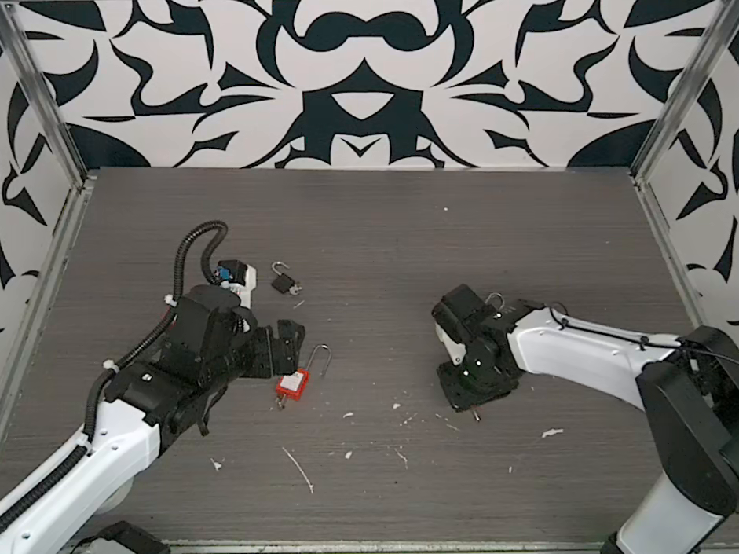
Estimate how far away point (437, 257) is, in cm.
116.4
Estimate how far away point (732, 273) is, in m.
1.016
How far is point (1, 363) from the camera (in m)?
1.019
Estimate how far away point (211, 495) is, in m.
0.849
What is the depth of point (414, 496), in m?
0.838
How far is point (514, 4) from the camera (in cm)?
101.0
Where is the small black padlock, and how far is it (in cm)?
(283, 282), 106.6 cm
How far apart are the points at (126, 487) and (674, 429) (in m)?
0.688
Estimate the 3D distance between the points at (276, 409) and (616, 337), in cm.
52.7
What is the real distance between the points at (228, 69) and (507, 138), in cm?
58.3
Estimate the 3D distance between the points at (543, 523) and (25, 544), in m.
0.657
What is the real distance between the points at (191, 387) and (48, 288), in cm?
64.8
